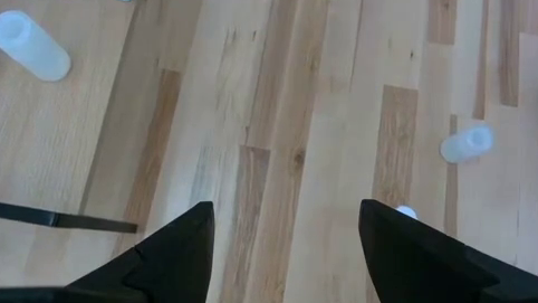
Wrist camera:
left or right of the jaws: the small white-capped medicine bottle at (x=469, y=143)
1) left
2) right
2
what is distance of the small white-capped medicine bottle at (x=469, y=143) to the camera
1) 21.8 centimetres
2) 40.1 centimetres
3) 73.7 centimetres
4) 11.9 centimetres
2
